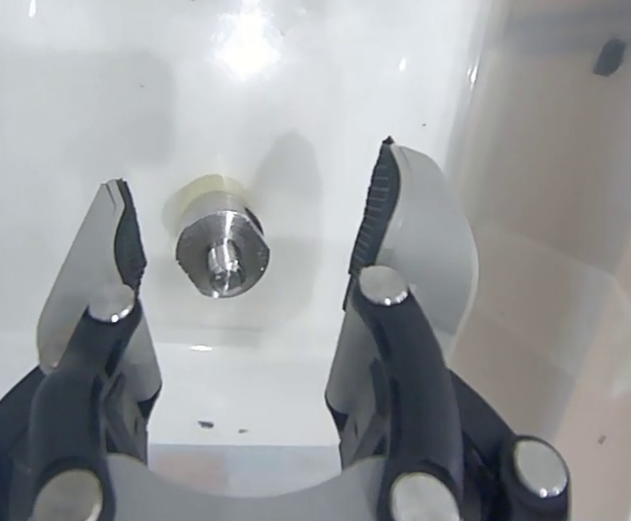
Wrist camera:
[INFO] point (359, 39) camera range: 15.6 cm
[INFO] point (241, 420) distance from point (359, 39): 15.4 cm
[INFO] measured depth of point (563, 7): 13.6 cm
[INFO] point (535, 111) distance from lens: 14.9 cm
[INFO] Distance (point (169, 106), point (51, 402)): 10.7 cm
